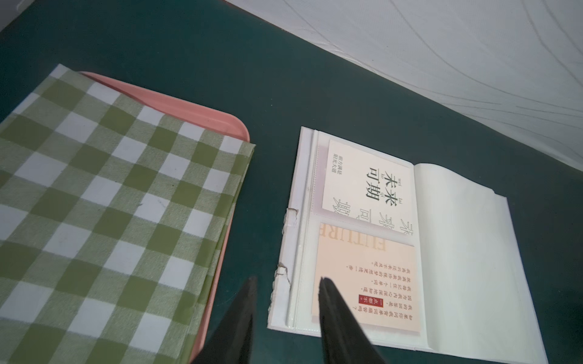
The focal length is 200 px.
**Moving forward 30 centimetres along where it's aimed, does the hand stay short of the pink tray located at (x=189, y=109)? Answer yes or no.**
no

**To aim at the pink tray located at (x=189, y=109), where should the TCP go, across and up or down?**
left: 12.6 centimetres, up: 4.3 centimetres

